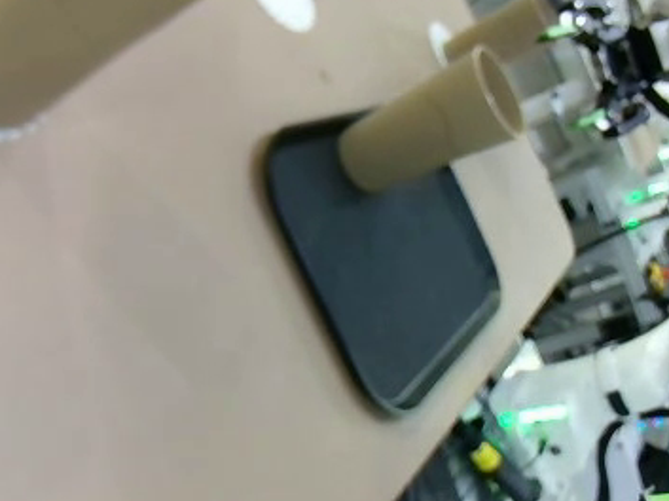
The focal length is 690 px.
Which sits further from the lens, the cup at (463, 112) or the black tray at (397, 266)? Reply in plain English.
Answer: The black tray is the more distant one.
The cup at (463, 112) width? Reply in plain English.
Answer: Around 2.7 in across.
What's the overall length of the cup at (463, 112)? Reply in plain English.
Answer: Around 6.7 in long.
